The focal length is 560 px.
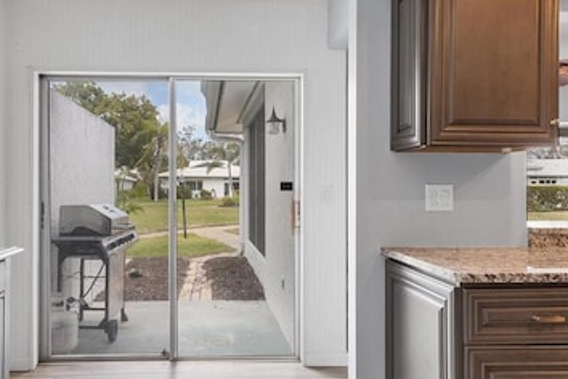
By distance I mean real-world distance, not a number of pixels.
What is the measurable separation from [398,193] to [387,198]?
60 millimetres

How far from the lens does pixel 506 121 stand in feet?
7.91

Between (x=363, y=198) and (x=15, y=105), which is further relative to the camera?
(x=15, y=105)

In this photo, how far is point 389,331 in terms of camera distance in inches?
103

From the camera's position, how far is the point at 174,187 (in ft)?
12.7

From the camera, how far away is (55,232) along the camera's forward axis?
3.78m

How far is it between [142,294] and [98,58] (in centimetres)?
167

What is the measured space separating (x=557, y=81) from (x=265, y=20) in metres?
2.00

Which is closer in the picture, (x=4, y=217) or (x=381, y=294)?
(x=381, y=294)

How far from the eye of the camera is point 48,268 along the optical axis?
3771 mm

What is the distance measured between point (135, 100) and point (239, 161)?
853 millimetres

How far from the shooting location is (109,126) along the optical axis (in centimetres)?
383

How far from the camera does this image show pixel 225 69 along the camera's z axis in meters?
3.77

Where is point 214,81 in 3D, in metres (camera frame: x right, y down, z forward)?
(-0.49, -0.76, 3.85)

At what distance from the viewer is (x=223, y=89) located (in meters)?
3.92

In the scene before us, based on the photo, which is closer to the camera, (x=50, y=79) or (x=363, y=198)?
(x=363, y=198)

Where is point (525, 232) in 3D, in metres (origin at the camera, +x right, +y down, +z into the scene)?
(1.15, 0.20, 2.81)

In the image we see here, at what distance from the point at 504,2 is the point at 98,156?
106 inches

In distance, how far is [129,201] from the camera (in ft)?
12.6

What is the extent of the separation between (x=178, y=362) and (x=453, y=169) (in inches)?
89.5

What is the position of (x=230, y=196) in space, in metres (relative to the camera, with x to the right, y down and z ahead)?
(-0.39, 0.05, 3.93)
